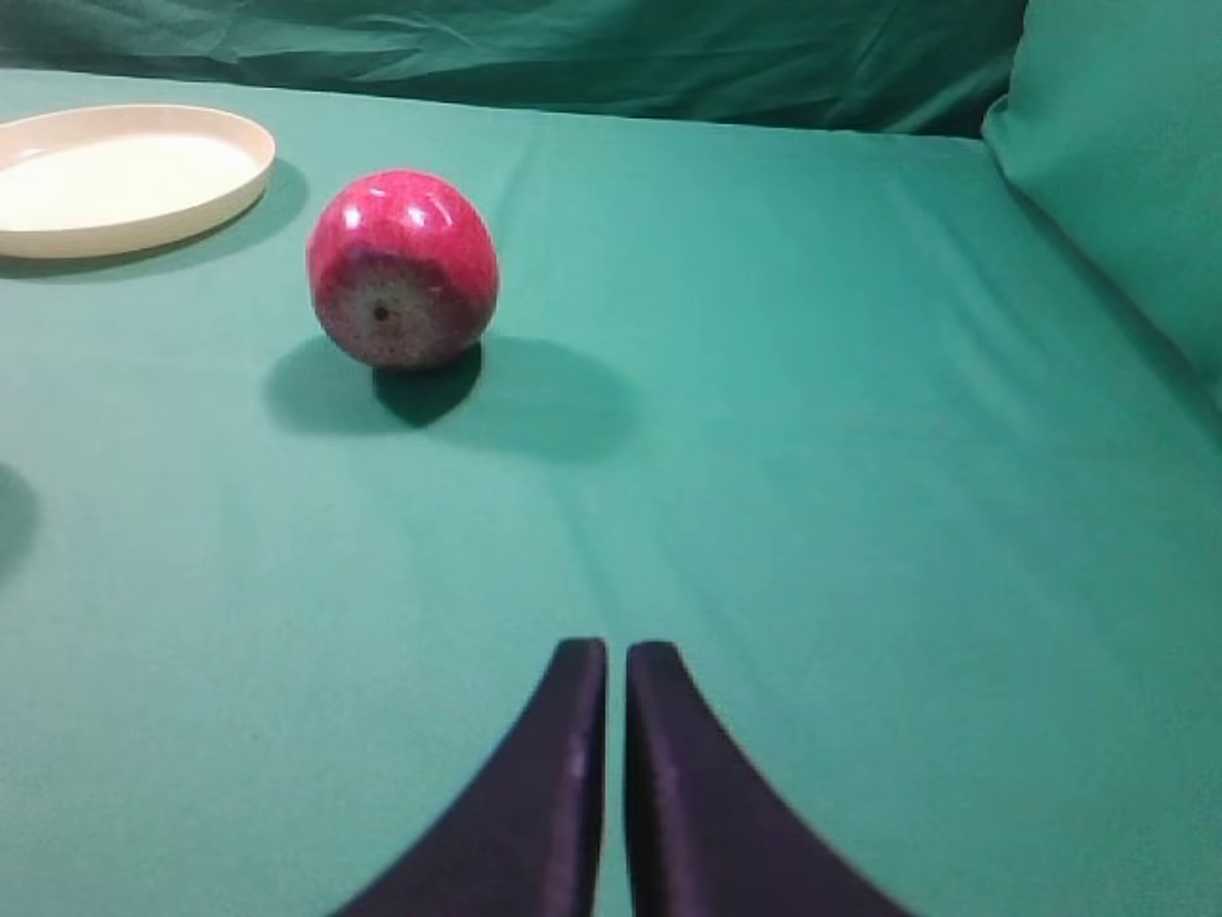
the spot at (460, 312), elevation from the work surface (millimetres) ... 38
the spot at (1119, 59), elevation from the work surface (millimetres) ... 96
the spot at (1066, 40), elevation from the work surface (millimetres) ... 85
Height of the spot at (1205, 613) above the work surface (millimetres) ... 0
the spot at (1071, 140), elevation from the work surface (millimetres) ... 48
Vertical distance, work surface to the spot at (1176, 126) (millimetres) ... 88
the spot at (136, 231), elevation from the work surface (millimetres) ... 15
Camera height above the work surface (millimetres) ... 232
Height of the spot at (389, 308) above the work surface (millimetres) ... 43
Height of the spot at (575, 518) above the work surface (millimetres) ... 0
